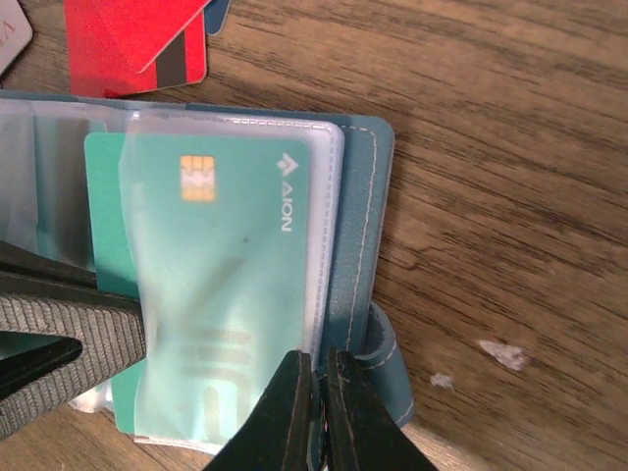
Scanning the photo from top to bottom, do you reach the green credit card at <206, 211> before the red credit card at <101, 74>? no
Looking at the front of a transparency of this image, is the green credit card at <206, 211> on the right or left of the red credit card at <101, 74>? right
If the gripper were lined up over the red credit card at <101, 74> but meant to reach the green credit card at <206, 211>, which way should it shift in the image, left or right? right
